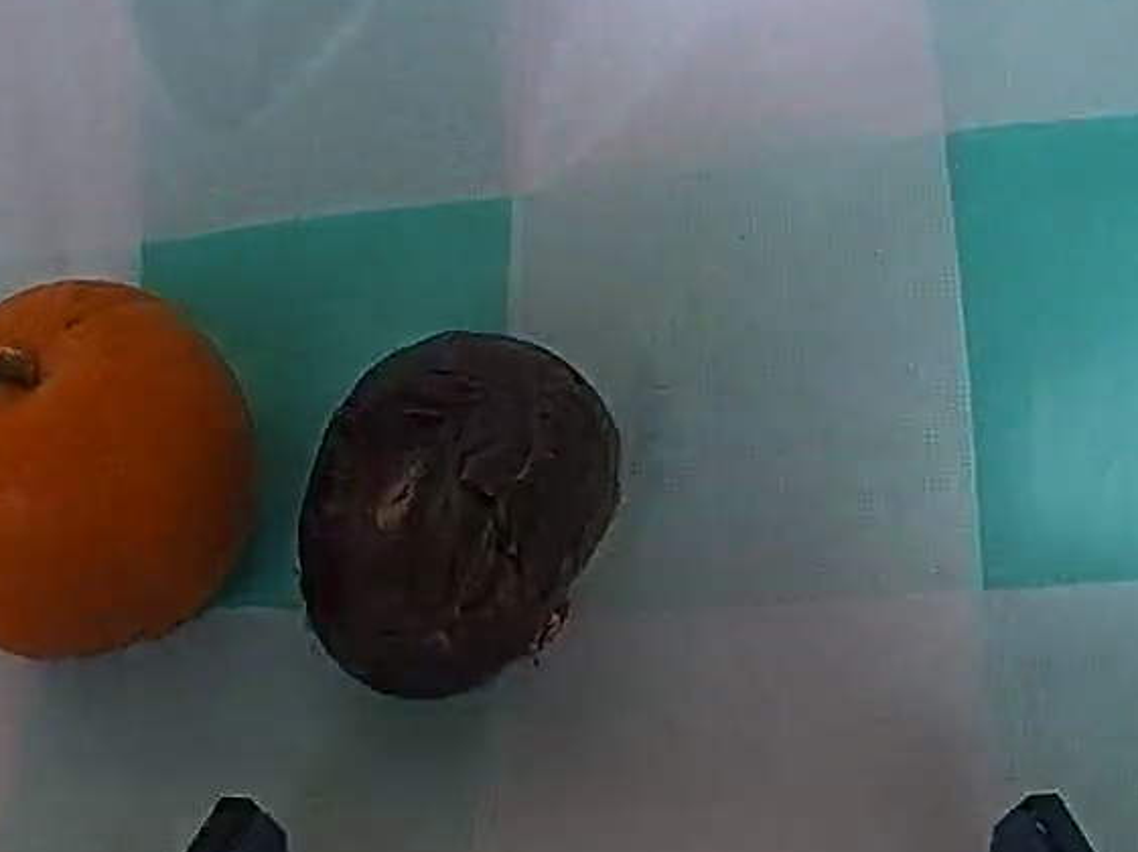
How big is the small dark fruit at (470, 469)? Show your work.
True span ≈ 4.0 cm
Edge pixels: (365, 684), (531, 345)
Span in the image = √((531 - 365)² + (684 - 345)²) = 377 px
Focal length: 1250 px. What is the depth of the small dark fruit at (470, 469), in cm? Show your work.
Distance from the camera = focal length × true span / span in the image = 1250 × 4.0 / 377 = 13.3 cm
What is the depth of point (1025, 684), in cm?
13.5
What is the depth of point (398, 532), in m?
0.129
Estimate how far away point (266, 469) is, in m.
0.156
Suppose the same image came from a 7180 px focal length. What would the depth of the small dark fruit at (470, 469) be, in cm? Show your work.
Distance from the camera = focal length × true span / span in the image = 7180 × 4.0 / 377 = 76.2 cm
